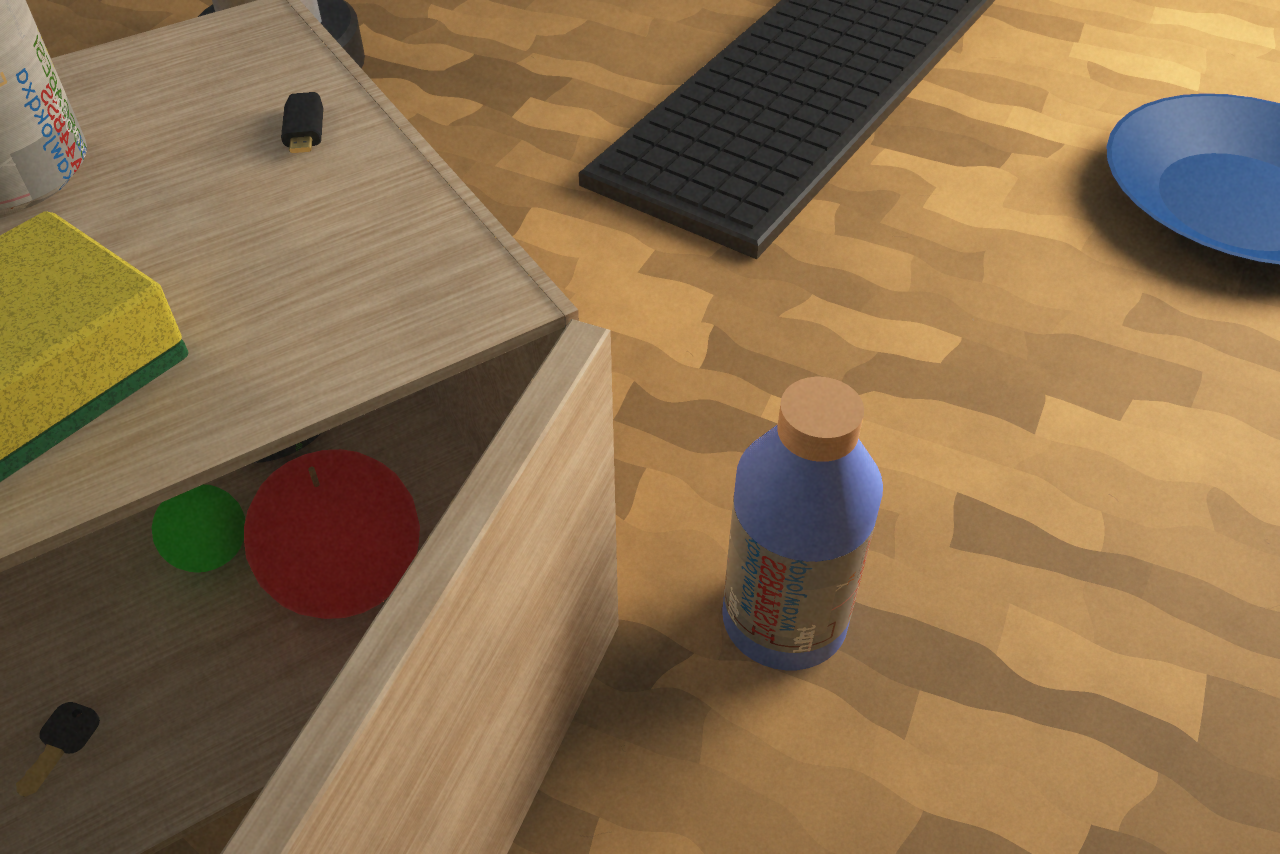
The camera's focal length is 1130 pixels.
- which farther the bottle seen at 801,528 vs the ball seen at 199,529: ball
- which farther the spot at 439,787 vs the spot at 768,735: spot at 768,735
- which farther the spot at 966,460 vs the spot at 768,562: spot at 966,460
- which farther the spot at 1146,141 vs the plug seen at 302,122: spot at 1146,141
